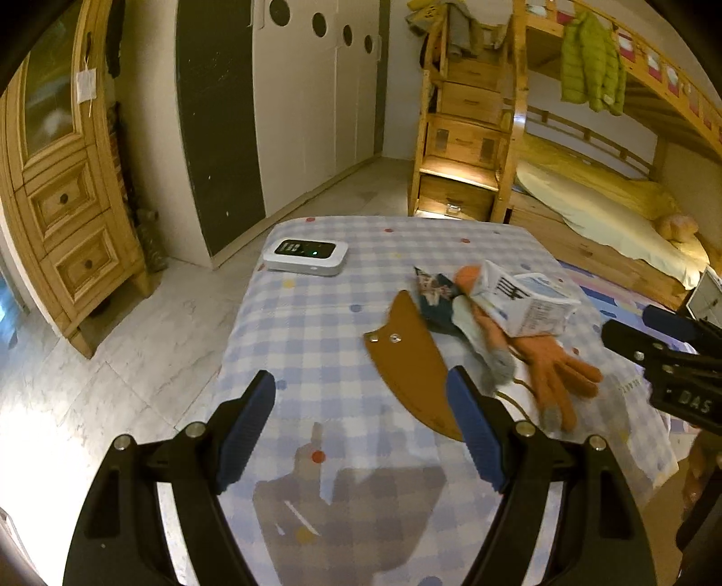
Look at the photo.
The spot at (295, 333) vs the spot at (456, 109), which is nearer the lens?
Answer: The spot at (295, 333)
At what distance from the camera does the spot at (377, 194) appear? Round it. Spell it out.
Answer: Sixty-five inches
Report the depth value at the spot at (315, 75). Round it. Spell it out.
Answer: Forty-four inches
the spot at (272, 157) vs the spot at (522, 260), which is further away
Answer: The spot at (272, 157)
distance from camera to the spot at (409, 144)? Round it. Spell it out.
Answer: Ninety-two inches
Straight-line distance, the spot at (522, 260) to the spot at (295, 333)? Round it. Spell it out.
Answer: Thirteen inches
